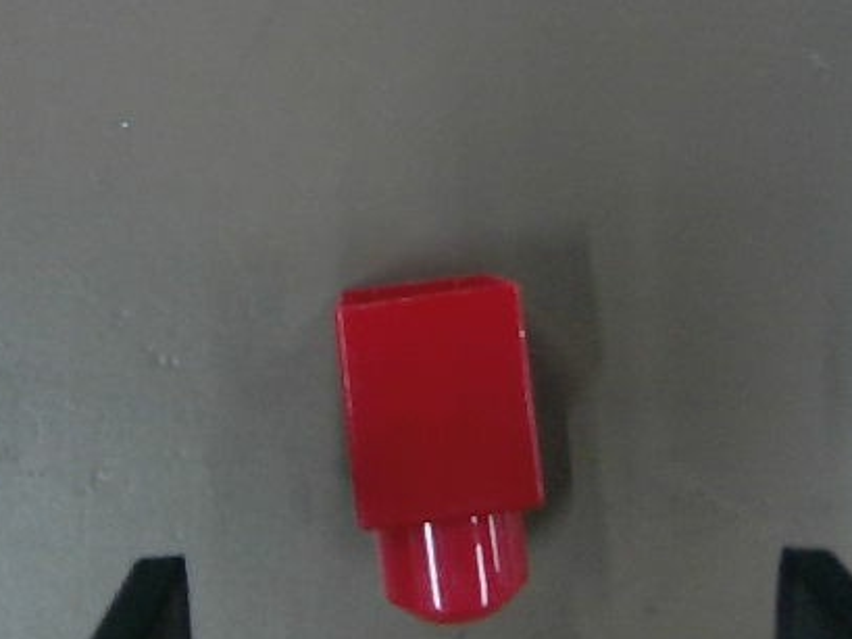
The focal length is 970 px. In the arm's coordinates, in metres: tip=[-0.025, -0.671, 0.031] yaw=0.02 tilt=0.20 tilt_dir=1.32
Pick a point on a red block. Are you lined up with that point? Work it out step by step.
Red block: pixel (436, 377)
Going straight down, the gripper lands at: (475, 570)
Offset right in the picture ≈ -0.006 m
Offset up in the picture ≈ 0.033 m
Picture right, in the arm's axes = (cos(yaw), sin(yaw)) = (cos(0.02), sin(0.02)) = (1.000, 0.020)
Picture up, in the arm's axes = (-sin(yaw), cos(yaw)) = (-0.020, 1.000)
Move = offset right × picture right + offset up × picture up = -0.006 × (1.000, 0.020) + 0.033 × (-0.020, 1.000) = (-0.007, 0.033) m
Target = tip + move = (-0.025, -0.671) + (-0.007, 0.033) = (-0.032, -0.638) m
Distance to move = √((-0.007)² + 0.033²) = 0.034 m
Lined up (within 0.02 m)? 0.034 ≥ 0.02, so no
